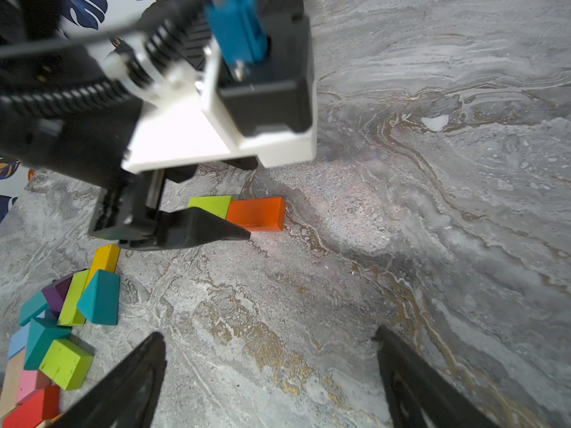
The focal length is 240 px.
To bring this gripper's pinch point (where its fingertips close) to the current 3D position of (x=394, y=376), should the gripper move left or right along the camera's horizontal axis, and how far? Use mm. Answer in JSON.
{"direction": "right", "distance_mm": 42}

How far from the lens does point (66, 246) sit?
1.188 ft

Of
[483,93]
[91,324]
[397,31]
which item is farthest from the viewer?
[397,31]

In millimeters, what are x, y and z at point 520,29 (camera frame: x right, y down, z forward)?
(226, -166, 239)

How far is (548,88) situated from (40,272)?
0.65 m

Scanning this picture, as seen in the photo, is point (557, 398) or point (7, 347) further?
point (7, 347)

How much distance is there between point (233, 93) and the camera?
7.9 centimetres

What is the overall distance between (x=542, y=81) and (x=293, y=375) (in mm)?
302

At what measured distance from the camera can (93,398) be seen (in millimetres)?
62

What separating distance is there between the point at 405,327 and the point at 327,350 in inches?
2.25

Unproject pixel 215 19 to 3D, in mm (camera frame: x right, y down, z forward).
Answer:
(-21, -55, 70)

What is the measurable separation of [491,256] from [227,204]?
224 millimetres

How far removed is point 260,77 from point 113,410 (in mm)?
100

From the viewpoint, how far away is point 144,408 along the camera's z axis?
8.0 cm

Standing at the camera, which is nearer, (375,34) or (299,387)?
(299,387)

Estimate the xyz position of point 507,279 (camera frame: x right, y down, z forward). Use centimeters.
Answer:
(14.4, 3.9, 16.5)

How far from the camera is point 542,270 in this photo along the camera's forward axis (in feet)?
0.53

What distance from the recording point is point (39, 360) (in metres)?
0.26

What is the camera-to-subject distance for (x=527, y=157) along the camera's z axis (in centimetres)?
18.9

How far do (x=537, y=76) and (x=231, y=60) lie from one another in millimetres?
275

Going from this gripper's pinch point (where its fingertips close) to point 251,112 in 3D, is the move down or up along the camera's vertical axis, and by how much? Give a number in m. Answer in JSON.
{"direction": "up", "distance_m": 0.083}

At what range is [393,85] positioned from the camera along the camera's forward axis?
0.27 meters

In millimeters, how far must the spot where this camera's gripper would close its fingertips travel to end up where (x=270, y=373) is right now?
115

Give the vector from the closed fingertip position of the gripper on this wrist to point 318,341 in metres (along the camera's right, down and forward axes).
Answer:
(0.030, 0.042, 0.091)

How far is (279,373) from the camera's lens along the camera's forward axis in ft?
0.61

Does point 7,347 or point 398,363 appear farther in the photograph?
point 7,347

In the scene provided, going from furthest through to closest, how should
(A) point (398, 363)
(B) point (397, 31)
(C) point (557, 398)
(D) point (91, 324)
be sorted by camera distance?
(B) point (397, 31)
(D) point (91, 324)
(C) point (557, 398)
(A) point (398, 363)
